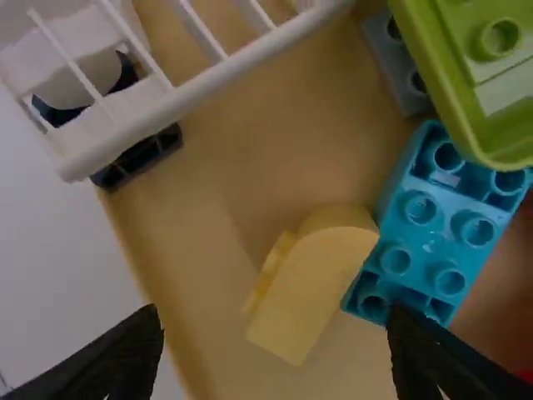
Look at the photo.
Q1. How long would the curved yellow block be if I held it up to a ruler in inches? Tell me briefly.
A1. 2 inches, roughly.

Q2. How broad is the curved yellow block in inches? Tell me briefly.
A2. I'd say 1 inch.

